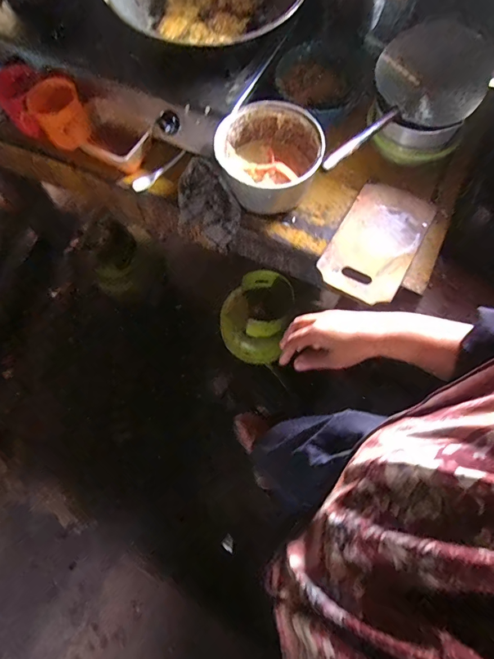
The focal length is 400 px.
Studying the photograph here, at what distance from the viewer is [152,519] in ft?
4.315

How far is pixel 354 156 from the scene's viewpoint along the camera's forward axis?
0.860 m

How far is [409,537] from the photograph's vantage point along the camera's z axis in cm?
24.7

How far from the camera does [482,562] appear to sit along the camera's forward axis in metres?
0.193

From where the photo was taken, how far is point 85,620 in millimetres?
1114

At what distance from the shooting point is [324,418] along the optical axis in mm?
664

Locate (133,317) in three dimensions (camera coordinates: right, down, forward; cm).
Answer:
(-40.6, -4.1, 141.2)

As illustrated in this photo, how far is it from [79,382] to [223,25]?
1.158 meters

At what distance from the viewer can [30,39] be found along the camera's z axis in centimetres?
91.4

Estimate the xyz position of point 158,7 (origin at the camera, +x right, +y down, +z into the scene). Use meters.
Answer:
(-0.188, -0.688, 0.847)

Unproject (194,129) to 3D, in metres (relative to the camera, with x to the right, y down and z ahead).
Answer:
(-0.109, -0.419, 0.833)

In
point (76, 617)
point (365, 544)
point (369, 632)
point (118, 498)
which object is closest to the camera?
point (369, 632)

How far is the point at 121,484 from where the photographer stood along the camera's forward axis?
4.363 feet

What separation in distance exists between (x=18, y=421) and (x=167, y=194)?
38.04 inches

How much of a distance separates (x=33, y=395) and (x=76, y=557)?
54.0 cm

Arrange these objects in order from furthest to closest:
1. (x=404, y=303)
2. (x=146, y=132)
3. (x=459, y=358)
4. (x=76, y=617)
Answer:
(x=76, y=617) → (x=146, y=132) → (x=404, y=303) → (x=459, y=358)

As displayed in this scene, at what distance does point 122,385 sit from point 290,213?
93.9cm

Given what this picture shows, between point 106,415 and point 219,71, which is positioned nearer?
point 219,71

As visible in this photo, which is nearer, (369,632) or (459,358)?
(369,632)

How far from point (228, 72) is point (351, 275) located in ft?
1.600

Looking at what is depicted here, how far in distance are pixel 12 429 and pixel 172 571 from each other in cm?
70.6

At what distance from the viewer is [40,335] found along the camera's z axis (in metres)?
1.423

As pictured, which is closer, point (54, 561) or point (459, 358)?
point (459, 358)
